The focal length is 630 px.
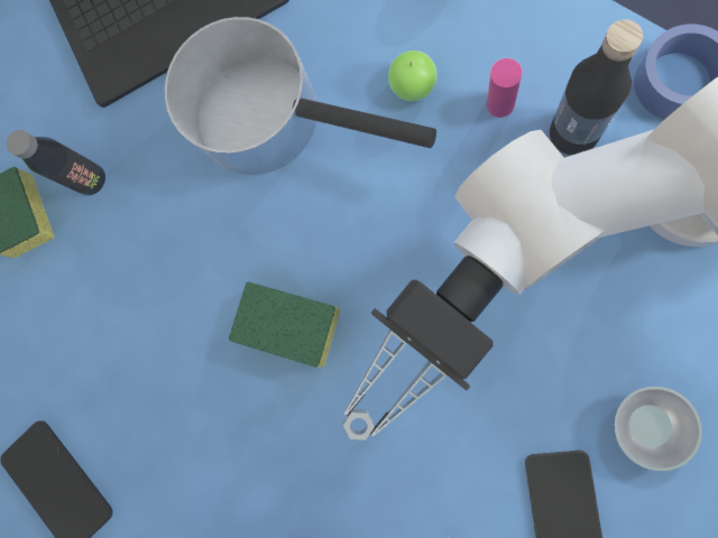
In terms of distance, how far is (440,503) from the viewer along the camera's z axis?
73.2cm

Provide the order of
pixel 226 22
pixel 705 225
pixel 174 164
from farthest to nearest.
pixel 174 164 > pixel 226 22 > pixel 705 225

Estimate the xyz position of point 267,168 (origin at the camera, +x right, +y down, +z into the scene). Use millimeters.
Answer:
(-117, -129, 809)

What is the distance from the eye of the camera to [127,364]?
814 mm

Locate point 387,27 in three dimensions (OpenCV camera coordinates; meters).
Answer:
(0.038, -0.318, 0.831)

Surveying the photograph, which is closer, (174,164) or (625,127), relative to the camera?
(625,127)

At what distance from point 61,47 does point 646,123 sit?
2.611 feet

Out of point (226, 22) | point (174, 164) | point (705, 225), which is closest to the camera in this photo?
point (705, 225)

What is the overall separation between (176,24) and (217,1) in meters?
0.063

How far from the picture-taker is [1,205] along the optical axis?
0.832 meters

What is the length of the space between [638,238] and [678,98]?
163 mm

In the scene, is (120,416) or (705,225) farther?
(120,416)

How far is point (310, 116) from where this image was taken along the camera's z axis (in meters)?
0.728

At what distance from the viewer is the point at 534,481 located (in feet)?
2.339

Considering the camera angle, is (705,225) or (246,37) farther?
(246,37)

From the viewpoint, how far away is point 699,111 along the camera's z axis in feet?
1.520

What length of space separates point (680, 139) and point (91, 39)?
0.767 meters

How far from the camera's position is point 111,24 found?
2.885 feet

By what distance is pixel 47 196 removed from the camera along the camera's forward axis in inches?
34.13

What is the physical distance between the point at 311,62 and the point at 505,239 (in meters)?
0.423

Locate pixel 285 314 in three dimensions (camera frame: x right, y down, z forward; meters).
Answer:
(-0.087, 0.054, 0.751)

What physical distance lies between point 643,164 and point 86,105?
2.385 ft

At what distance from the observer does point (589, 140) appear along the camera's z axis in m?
0.720
